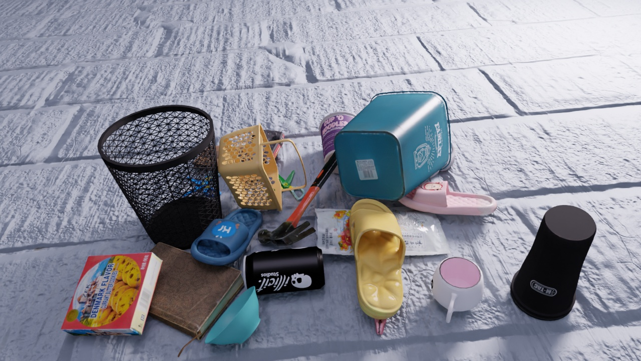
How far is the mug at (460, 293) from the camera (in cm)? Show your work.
Edge pixels: (449, 257), (449, 322)
True size across the view ≈ 11.4 cm
Size in pixels = 322 − 257 = 65 px
Focal length ≈ 460 px
Depth = focal length × true size ÷ size in pixels = 460 × 11.4 ÷ 65 = 80.7 cm
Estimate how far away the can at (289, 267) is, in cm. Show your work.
Edge pixels: (244, 275), (323, 266)
True size across the view ≈ 15.0 cm
Size in pixels = √((323 − 244)² + (275 − 266)²) = 80 px
Depth = focal length × true size ÷ size in pixels = 460 × 15.0 ÷ 80 = 86.2 cm
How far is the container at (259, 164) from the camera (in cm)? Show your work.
Edge pixels: (217, 166), (304, 166)
True size across the view ≈ 19.1 cm
Size in pixels = 304 − 217 = 87 px
Depth = focal length × true size ÷ size in pixels = 460 × 19.1 ÷ 87 = 101.0 cm
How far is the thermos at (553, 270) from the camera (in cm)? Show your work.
Edge pixels: (569, 205), (535, 317)
True size across the view ≈ 19.5 cm
Size in pixels = √((569 − 535)² + (317 − 205)²) = 117 px
Depth = focal length × true size ÷ size in pixels = 460 × 19.5 ÷ 117 = 76.7 cm
